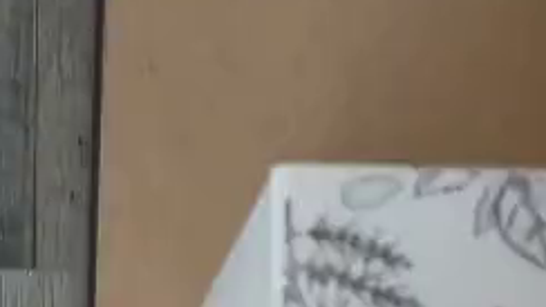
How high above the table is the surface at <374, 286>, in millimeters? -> 183 mm
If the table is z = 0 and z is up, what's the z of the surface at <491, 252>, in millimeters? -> 184 mm
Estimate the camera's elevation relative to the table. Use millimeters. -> 304 mm
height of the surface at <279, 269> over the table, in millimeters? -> 181 mm
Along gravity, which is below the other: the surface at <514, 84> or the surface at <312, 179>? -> The surface at <514, 84>
